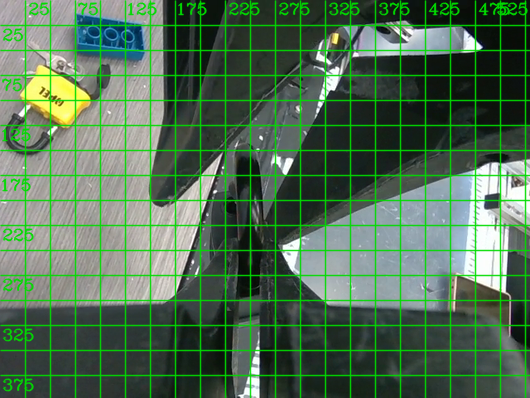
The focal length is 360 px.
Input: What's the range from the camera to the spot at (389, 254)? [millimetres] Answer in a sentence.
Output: The scene depth at the spot at (389, 254) is 524 millimeters.
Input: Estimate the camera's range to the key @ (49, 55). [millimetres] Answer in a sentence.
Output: The range from the camera to the key @ (49, 55) is 336 millimeters.
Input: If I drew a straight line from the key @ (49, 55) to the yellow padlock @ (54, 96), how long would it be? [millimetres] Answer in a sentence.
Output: The 3D distance between the key @ (49, 55) and the yellow padlock @ (54, 96) comes to 57 millimeters.
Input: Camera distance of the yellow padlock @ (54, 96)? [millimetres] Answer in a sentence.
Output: From the lens, the yellow padlock @ (54, 96) is about 310 millimeters away.
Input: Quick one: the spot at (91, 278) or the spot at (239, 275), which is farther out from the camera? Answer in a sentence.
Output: Of the spot at (239, 275) and the spot at (91, 278), the more distant from the viewpoint is the spot at (91, 278).
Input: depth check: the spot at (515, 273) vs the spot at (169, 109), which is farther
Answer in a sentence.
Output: Of the spot at (515, 273) and the spot at (169, 109), the one farther from the camera is the spot at (515, 273).
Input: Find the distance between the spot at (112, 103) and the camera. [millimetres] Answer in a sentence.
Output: The spot at (112, 103) sits 361 millimeters from the camera.
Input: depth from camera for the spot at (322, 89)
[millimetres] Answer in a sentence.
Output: The spot at (322, 89) sits 506 millimeters from the camera.
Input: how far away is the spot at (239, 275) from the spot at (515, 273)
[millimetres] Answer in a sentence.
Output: The vector from the spot at (515, 273) to the spot at (239, 275) has a length of 894 millimeters.
